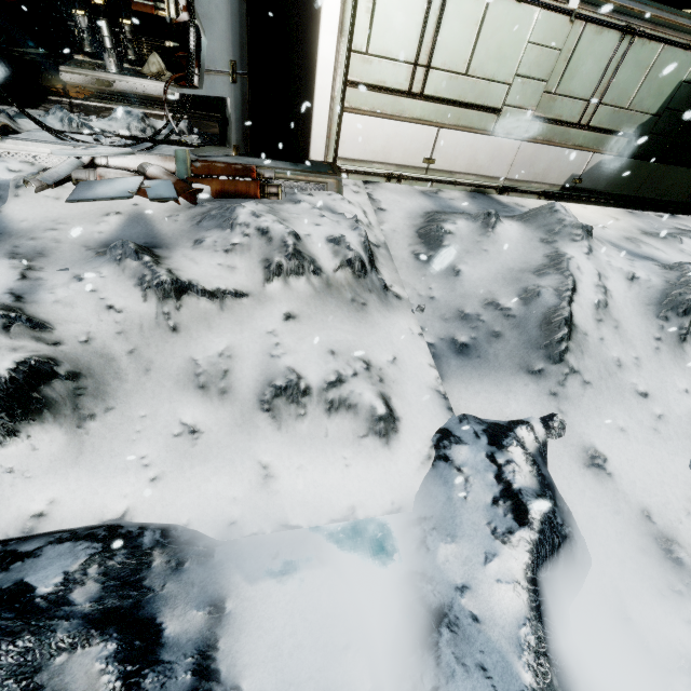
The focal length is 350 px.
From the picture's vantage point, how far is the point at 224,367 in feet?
10.3

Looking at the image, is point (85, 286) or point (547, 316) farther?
point (547, 316)

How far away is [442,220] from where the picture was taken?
557cm

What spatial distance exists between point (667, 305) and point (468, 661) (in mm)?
5226

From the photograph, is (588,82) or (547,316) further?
(588,82)

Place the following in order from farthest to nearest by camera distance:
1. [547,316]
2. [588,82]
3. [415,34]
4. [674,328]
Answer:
[588,82], [415,34], [674,328], [547,316]

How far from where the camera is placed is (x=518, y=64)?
231 inches

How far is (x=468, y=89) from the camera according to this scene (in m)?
5.97

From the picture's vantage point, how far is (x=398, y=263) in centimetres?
518

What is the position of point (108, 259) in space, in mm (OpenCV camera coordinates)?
(-2228, -807, 3248)

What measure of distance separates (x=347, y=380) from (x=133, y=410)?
1823 millimetres

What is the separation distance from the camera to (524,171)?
7.19 m

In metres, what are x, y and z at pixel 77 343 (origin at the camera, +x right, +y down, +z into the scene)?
(-2.17, -0.01, 2.80)

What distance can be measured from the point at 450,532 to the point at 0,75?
47.5 ft

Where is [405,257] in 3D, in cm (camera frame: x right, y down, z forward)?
(92, -135, 529)

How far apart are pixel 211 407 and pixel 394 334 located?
2.19m

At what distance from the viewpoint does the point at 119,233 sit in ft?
13.3

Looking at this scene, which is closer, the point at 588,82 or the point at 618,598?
the point at 618,598

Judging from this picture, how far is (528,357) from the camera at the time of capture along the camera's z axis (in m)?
4.14

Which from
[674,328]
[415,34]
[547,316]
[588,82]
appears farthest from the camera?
[588,82]

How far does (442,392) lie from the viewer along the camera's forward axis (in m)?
3.86

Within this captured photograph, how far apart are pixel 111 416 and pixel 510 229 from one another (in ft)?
18.9

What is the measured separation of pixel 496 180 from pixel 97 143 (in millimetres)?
7148
